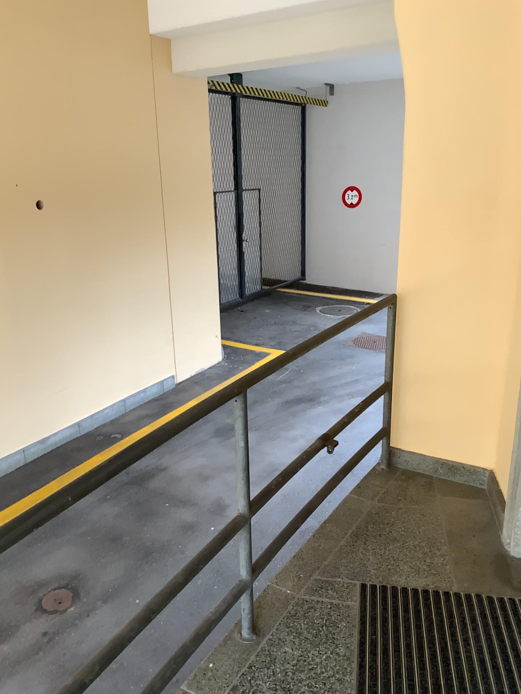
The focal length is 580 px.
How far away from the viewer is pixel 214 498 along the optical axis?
14.6ft

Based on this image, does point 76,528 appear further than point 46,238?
No

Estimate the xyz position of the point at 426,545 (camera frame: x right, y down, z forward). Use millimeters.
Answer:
(702, 867, 2432)

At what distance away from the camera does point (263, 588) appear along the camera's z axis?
2172 mm

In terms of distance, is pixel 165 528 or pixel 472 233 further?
pixel 165 528

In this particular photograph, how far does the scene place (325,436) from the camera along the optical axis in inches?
95.0

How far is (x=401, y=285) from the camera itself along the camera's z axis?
283cm

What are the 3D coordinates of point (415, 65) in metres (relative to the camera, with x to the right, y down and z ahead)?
(0.69, -1.21, 2.55)

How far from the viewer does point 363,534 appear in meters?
2.51

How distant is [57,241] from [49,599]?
9.51ft

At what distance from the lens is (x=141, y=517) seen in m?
4.14

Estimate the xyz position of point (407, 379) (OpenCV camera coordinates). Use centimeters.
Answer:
(75, 20, 294)

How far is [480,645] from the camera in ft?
6.29

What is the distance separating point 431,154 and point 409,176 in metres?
0.13

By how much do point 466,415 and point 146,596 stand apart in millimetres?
2126

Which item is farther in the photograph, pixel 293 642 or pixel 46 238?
pixel 46 238

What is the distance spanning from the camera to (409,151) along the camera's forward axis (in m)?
2.67

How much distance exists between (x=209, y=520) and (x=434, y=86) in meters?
3.12

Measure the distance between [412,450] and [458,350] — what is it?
2.00ft

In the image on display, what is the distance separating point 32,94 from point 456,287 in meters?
3.73

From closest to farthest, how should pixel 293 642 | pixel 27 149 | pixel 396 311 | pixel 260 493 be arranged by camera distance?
pixel 260 493 < pixel 293 642 < pixel 396 311 < pixel 27 149

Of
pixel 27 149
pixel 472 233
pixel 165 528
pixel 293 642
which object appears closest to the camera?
pixel 293 642

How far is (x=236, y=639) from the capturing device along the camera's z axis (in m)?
1.95
